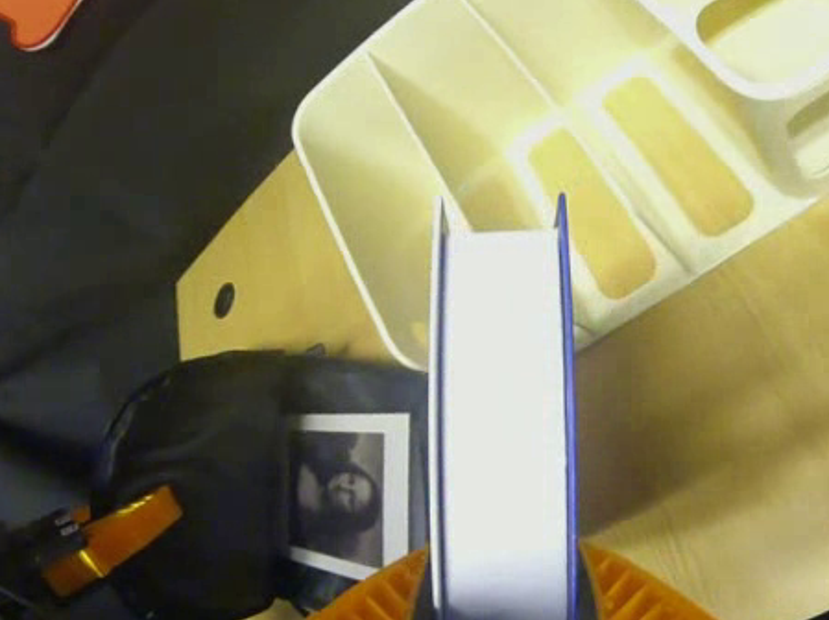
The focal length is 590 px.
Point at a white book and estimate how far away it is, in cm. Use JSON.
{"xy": [504, 572], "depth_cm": 12.6}
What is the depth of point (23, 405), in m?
0.862
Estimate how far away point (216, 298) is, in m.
0.791
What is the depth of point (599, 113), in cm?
46.7
